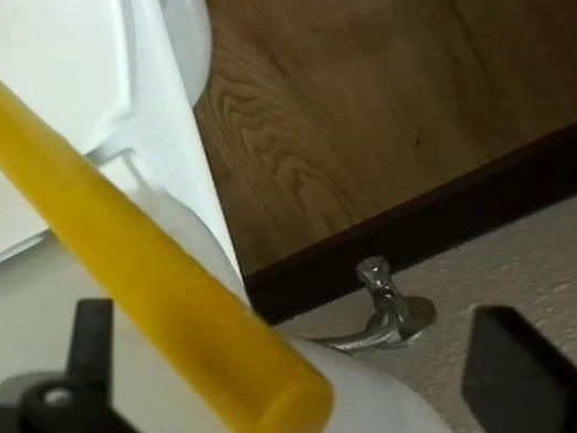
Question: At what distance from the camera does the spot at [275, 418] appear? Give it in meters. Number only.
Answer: 0.123

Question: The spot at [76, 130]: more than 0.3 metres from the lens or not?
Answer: Yes

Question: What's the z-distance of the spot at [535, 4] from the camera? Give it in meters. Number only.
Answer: 0.731

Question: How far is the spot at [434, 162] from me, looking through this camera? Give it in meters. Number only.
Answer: 0.794

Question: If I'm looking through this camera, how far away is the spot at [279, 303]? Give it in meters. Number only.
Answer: 0.800

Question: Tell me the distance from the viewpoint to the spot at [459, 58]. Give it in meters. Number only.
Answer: 0.749

